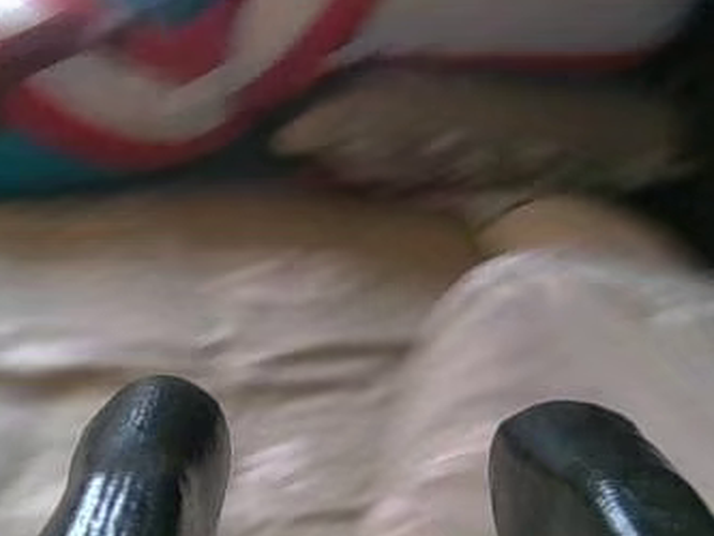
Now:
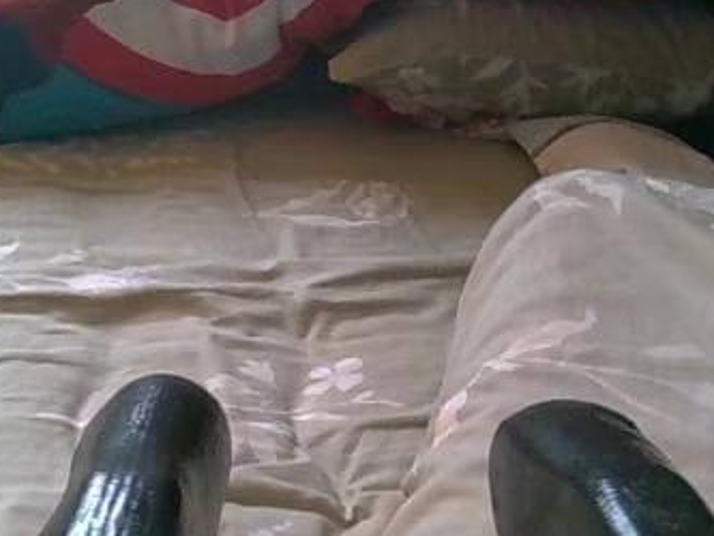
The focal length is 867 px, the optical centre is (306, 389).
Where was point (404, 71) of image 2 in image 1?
[352, 143]
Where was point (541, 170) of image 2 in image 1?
[489, 247]
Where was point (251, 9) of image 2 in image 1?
[200, 77]
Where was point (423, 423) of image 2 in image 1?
[361, 515]
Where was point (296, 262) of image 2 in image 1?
[236, 339]
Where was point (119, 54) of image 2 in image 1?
[63, 119]
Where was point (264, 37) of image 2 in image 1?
[213, 105]
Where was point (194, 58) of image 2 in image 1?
[140, 125]
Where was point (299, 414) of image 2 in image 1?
[230, 505]
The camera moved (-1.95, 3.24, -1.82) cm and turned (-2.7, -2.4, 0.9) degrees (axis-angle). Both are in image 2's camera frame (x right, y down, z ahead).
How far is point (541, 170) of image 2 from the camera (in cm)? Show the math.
In image 1: (489, 247)
Lens distortion: small
Without the rotation = (489, 247) rotated by (2.7, 2.4, -0.9) degrees = (527, 200)
Parallax in y = 200 - 170 = 30 px
Pixels from centre = 200 - 389 = -189 px
Depth = (focal length * move down - pixels from centre * move ahead) / parallax = (867 * 3.24 - (-189) * (-1.82)) / 30 = (2809.08 - 343.98) / 30 = 2465.1 / 30 = 82.2 cm
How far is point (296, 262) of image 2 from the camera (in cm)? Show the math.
In image 1: (236, 339)
Lens distortion: small
Without the rotation = (236, 339) rotated by (2.7, 2.4, -0.9) degrees = (271, 299)
Parallax in y = 299 - 262 = 37 px
Pixels from centre = 299 - 389 = -90 px
Depth = (focal length * move down - pixels from centre * move ahead) / parallax = (867 * 3.24 - (-90) * (-1.82)) / 37 = (2809.08 - 163.8) / 37 = 2645.28 / 37 = 71.5 cm
